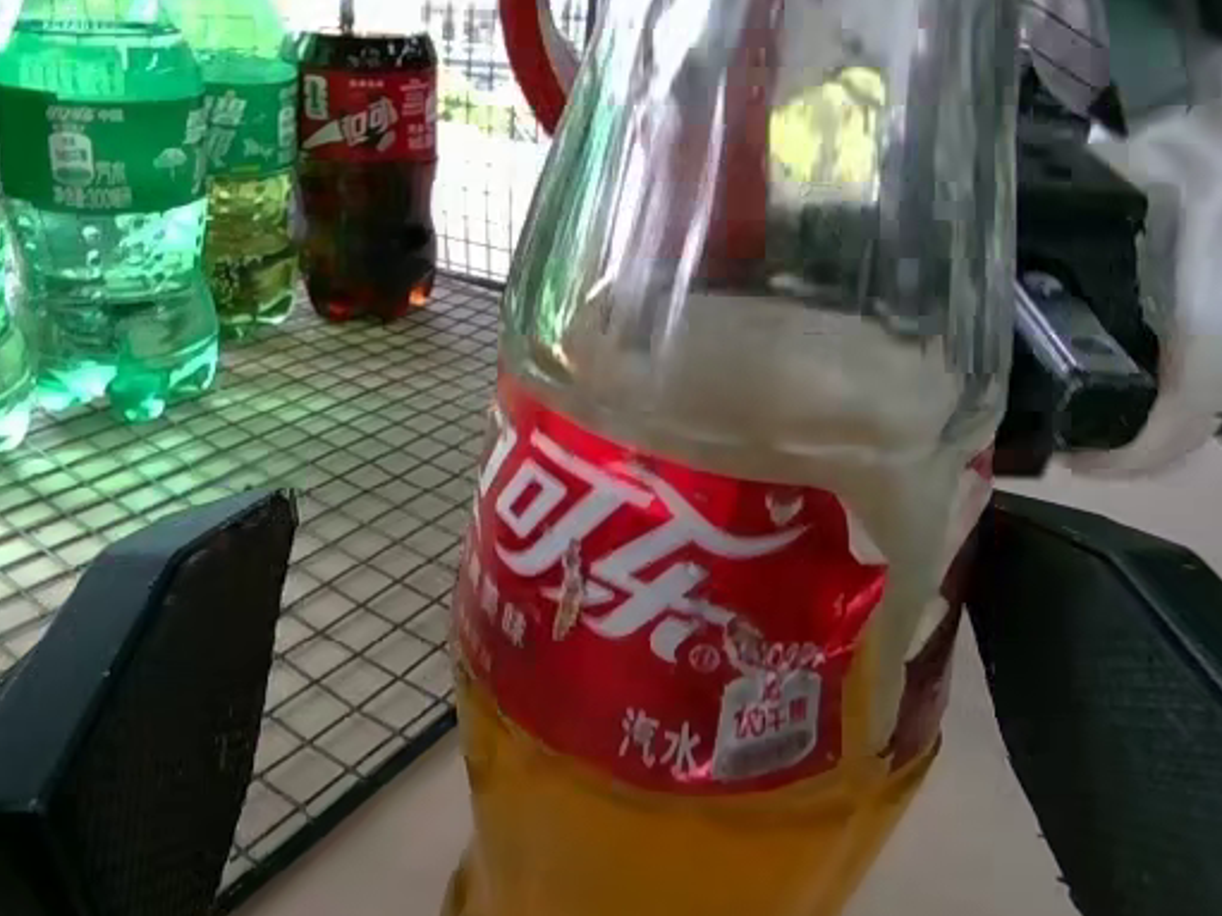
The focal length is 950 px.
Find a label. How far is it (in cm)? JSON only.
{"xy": [661, 615], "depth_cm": 8.0}
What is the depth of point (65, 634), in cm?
6.6
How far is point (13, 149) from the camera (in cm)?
25.5
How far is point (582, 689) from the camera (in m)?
0.085
